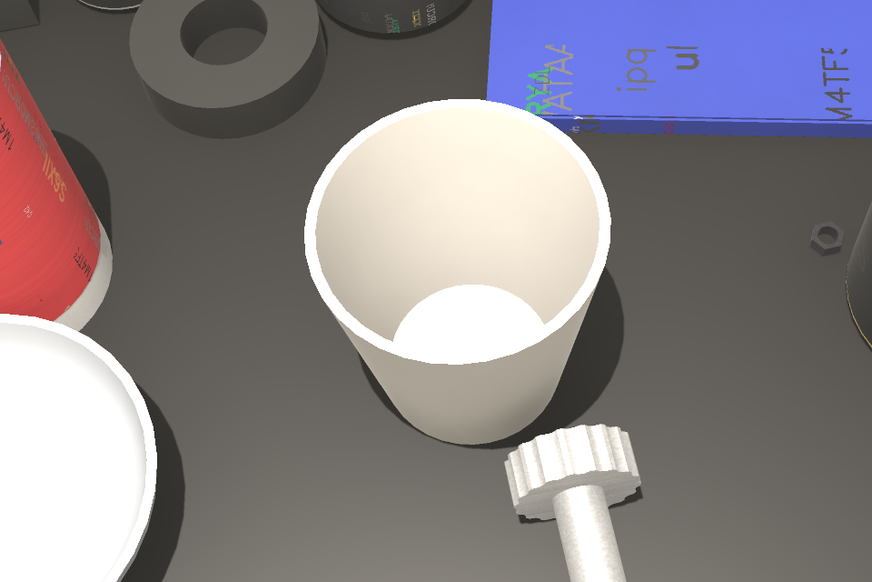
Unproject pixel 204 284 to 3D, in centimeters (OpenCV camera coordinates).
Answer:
(-7.9, -0.2, 47.8)

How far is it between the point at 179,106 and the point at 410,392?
0.515ft

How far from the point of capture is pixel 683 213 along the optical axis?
1.567 feet

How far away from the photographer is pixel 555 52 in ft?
1.646

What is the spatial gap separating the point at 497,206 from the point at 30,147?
0.140 meters

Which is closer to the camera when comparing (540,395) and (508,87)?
(540,395)

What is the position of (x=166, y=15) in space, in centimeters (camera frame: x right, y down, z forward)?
(-9.8, -10.1, 51.0)

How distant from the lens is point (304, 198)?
0.491m

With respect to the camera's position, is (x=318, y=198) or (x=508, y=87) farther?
(x=508, y=87)

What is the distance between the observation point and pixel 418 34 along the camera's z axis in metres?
0.522

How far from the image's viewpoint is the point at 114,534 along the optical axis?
1.401ft

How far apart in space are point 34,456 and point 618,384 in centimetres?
18.8

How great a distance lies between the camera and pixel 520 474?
408 millimetres

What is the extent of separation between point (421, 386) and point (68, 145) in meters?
0.195

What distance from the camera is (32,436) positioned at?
45.1 cm

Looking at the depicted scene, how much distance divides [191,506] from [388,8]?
19.0 centimetres

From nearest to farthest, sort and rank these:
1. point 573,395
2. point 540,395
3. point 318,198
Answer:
1. point 318,198
2. point 540,395
3. point 573,395

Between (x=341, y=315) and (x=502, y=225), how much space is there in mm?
86

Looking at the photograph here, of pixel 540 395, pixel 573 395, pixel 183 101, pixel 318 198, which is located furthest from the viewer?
pixel 183 101

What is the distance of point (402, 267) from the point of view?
44.5 cm

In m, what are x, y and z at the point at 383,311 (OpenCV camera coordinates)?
(-0.017, 0.007, 0.446)

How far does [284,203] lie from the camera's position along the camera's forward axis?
0.491 meters

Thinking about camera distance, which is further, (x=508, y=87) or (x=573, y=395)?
(x=508, y=87)
